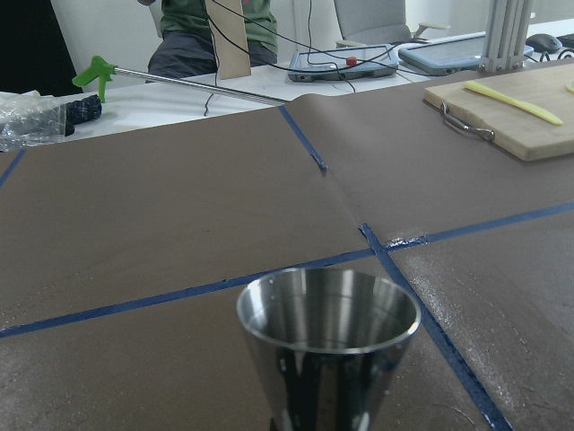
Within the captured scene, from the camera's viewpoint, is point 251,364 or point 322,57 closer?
point 251,364

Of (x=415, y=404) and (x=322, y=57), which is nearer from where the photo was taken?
(x=415, y=404)

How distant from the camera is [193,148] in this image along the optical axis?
1.896 feet

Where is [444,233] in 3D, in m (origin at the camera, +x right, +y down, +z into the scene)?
(0.139, 0.014, 0.371)

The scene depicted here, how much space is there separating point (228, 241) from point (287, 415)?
0.236m

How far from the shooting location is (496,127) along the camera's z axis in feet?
1.663

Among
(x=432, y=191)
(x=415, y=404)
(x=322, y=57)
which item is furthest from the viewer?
(x=322, y=57)

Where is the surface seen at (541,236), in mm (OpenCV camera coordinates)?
(216, 16, 355)

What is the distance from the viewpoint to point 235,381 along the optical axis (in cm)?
26.6

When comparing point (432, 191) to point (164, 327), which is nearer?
point (164, 327)

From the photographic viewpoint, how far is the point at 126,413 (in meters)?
0.254

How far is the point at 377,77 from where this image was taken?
1.105m

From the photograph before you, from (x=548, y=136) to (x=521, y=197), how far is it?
0.122 m

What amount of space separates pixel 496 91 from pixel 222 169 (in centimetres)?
41.5

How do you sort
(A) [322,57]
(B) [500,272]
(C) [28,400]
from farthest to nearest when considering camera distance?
(A) [322,57], (B) [500,272], (C) [28,400]

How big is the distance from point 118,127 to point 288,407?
934 millimetres

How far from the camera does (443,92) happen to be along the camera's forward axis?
62.2 centimetres

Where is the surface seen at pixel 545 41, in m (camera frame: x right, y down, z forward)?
(0.733, -0.500, 1.177)

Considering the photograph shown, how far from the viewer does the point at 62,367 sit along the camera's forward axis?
28.8 cm

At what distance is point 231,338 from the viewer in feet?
0.970

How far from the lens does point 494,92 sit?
586mm

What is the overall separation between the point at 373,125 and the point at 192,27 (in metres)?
1.087

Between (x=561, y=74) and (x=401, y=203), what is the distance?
439 millimetres
